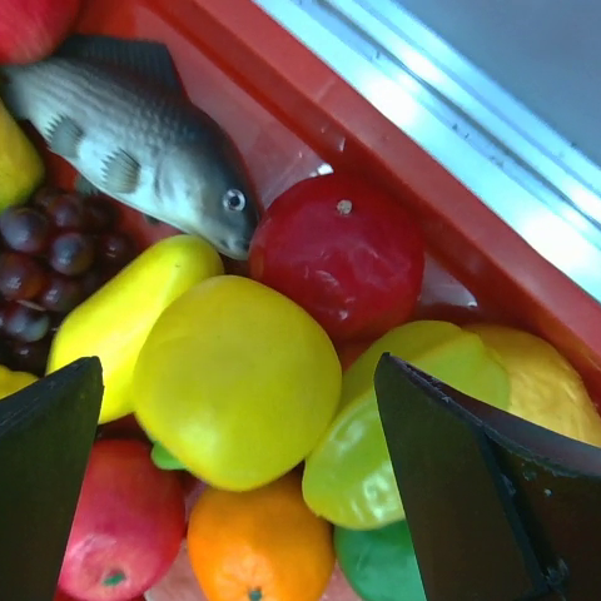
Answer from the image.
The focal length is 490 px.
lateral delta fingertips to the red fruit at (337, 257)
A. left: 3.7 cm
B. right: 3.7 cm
B
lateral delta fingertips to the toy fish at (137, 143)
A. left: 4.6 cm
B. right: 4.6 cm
A
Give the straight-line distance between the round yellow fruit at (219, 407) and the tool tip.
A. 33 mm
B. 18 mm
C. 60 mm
B
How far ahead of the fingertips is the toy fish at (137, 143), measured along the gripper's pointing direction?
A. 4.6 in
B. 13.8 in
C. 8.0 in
A
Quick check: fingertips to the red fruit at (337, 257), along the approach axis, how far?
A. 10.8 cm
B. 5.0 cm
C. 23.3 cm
B
